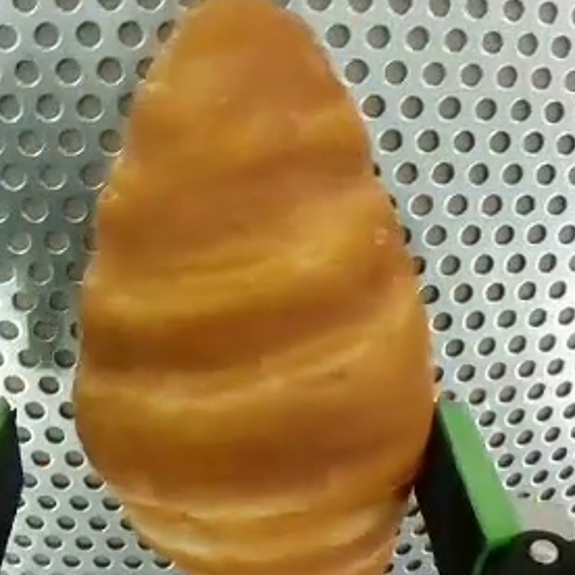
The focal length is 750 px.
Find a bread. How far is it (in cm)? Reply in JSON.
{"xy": [255, 382], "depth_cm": 11.7}
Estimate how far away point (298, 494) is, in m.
0.119
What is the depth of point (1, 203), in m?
0.152
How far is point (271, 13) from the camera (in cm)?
12.2
